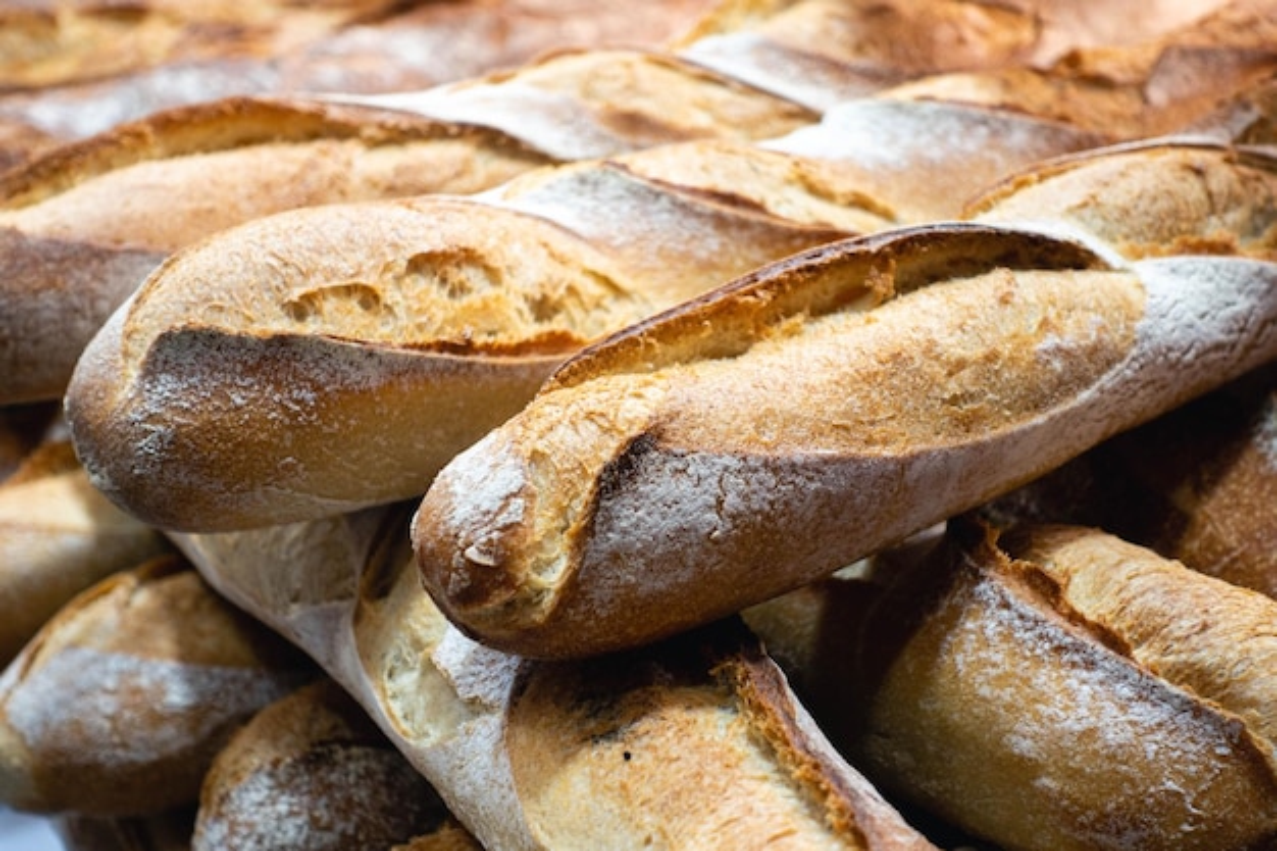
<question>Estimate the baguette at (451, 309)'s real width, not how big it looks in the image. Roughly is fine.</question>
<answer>6 centimeters</answer>
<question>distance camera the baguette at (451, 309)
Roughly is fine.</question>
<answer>53 centimeters</answer>
